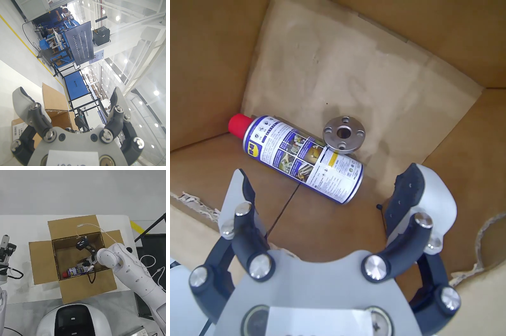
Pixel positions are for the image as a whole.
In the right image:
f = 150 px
Relative to the camera, the spray can at 298,158 sits at a depth of 182mm.
From the viewpoint of this photo, the round metal flange at 344,134 is 204mm away.
The spot at 463,120 lies at roughly 192mm from the camera.
The picture puts the spot at 391,139 at a depth of 220mm.
In this image, the depth of the spot at 334,53 is roughly 181mm.
Comparing how far the spot at 417,102 and the spot at 207,38 are from the camera, the nearer is the spot at 207,38.
